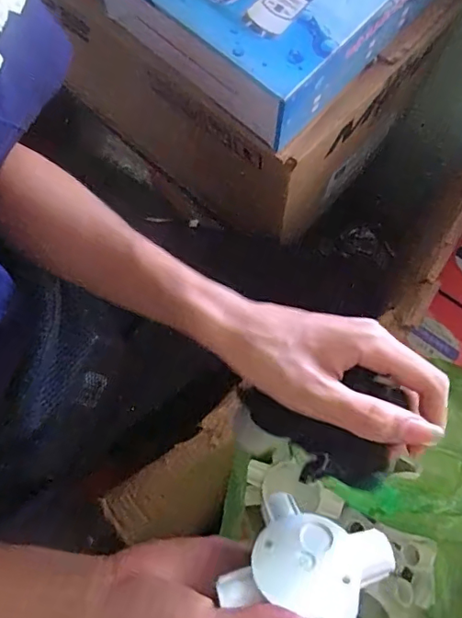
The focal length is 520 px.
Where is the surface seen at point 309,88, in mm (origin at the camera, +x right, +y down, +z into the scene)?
(64, -177, 401)

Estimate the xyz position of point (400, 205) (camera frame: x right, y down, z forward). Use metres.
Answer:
(0.231, -0.142, 0.686)

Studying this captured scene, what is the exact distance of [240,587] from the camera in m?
0.32

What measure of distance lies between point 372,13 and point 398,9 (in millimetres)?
59

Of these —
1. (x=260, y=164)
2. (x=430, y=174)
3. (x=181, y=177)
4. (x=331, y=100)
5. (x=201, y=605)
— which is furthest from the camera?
(x=181, y=177)

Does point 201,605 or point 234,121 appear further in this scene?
point 234,121

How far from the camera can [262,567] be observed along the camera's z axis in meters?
0.33

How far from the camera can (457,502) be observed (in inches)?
18.61

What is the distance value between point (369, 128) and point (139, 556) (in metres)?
0.49

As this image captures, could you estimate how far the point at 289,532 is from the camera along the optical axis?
34.4cm

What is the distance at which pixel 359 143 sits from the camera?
0.60m

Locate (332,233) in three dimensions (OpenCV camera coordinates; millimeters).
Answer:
(145, -110, 728)

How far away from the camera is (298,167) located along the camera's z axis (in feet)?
1.59

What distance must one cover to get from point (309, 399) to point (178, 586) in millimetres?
145

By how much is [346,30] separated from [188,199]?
0.43 metres

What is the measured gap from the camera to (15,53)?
32.2cm

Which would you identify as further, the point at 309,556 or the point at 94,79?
the point at 94,79

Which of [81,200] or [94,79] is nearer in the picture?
[81,200]

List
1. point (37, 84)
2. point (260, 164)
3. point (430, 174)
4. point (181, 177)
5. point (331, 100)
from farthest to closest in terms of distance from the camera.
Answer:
1. point (181, 177)
2. point (430, 174)
3. point (260, 164)
4. point (331, 100)
5. point (37, 84)

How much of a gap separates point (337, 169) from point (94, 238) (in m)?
0.38

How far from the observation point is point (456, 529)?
0.48m

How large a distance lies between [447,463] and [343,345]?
25.9 cm

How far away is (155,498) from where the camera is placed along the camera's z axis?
0.57 meters
